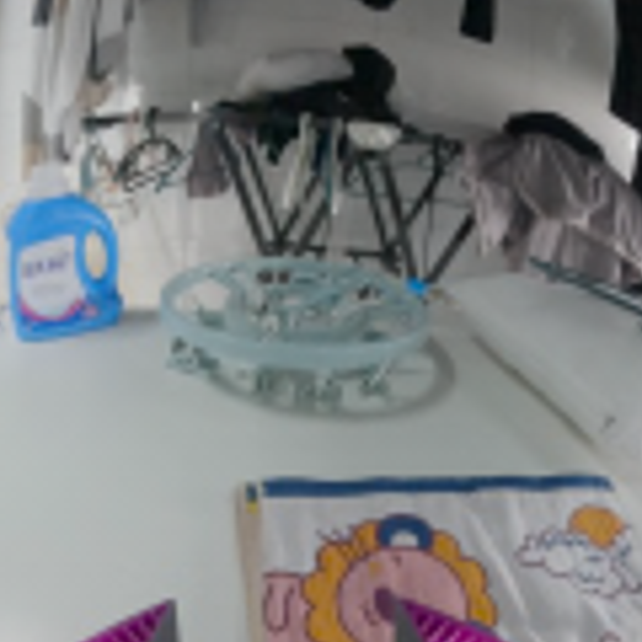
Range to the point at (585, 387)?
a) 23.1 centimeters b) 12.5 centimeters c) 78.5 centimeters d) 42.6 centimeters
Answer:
d
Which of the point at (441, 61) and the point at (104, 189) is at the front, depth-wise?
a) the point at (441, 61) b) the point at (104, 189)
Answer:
b
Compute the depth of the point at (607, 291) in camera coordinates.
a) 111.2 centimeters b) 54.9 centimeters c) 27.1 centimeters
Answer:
b
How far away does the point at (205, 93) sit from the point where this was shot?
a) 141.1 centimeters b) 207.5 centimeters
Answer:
a
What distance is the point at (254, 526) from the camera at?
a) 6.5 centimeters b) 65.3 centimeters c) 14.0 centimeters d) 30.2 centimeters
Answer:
d
